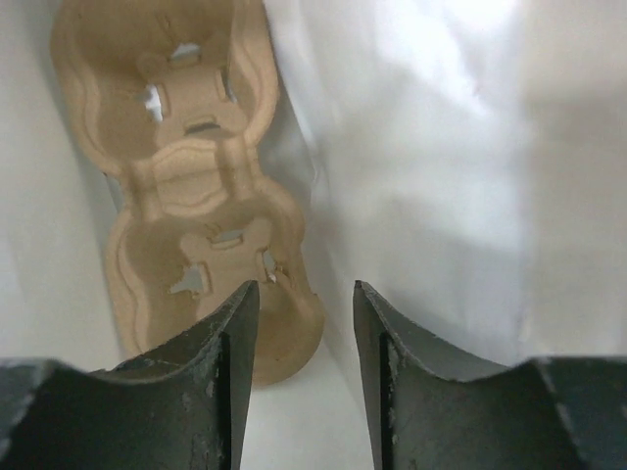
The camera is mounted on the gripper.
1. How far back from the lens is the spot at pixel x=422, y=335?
9.2 centimetres
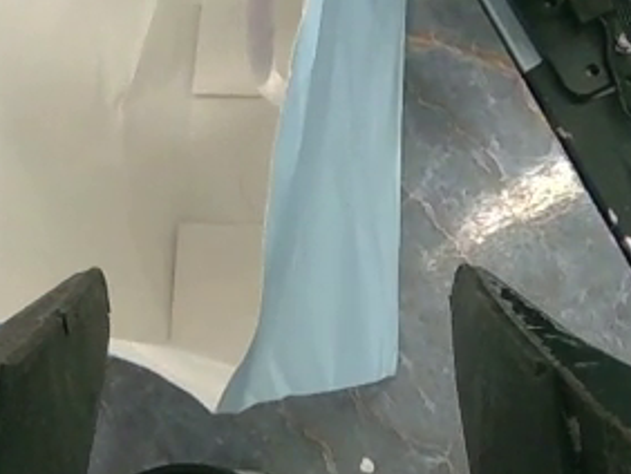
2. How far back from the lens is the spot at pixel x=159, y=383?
43.7 centimetres
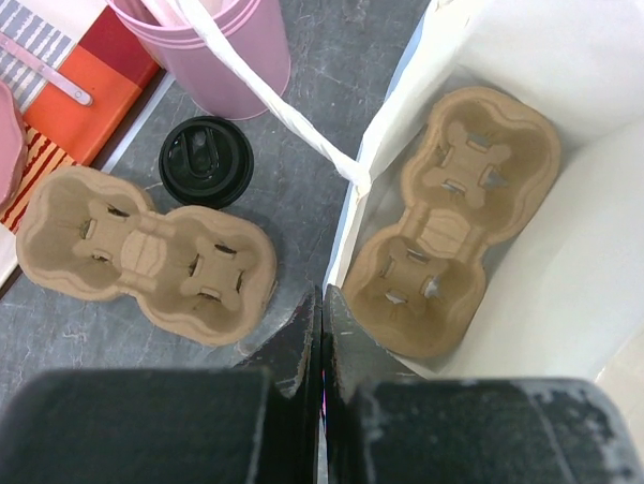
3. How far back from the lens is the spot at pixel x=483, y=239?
32.1 centimetres
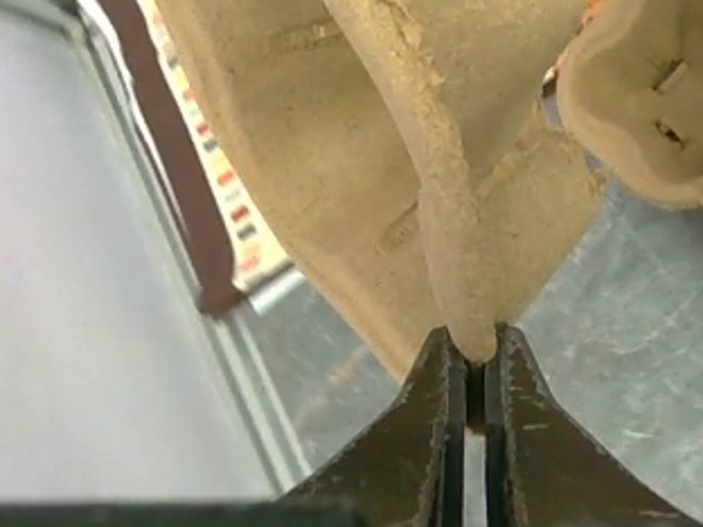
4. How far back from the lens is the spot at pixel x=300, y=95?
18.5 centimetres
